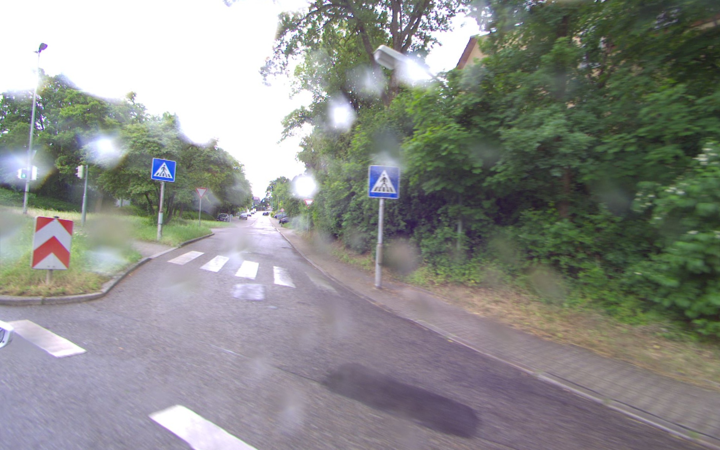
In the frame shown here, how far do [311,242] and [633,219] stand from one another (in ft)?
63.4

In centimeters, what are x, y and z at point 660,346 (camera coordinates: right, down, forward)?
(471, 169, 582)

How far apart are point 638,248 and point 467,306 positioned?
342cm

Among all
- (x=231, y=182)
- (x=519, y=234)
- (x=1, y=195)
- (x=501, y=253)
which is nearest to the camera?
(x=519, y=234)

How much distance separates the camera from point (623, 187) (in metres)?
8.27

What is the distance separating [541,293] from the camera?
25.4 ft

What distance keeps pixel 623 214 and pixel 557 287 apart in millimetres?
2520

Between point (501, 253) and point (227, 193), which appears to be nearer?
point (501, 253)

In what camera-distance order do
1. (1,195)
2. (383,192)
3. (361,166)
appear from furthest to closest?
(1,195) > (361,166) > (383,192)

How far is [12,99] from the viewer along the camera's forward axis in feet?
124

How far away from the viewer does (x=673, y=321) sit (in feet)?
20.6

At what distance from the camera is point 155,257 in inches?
437

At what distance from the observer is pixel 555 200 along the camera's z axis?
29.0 ft

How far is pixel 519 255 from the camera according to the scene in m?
8.49

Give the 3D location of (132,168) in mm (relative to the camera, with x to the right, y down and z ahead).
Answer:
(-10411, -2895, 16783)

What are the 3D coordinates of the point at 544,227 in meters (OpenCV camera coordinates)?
(3.89, -0.15, 7.88)

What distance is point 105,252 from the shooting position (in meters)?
8.07

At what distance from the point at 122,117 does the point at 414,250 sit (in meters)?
37.3

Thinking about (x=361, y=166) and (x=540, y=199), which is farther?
(x=361, y=166)

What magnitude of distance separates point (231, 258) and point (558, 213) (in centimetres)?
1052

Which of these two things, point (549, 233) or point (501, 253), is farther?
point (501, 253)

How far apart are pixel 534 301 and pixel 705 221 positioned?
3.26 meters

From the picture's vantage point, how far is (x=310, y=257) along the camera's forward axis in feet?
56.4
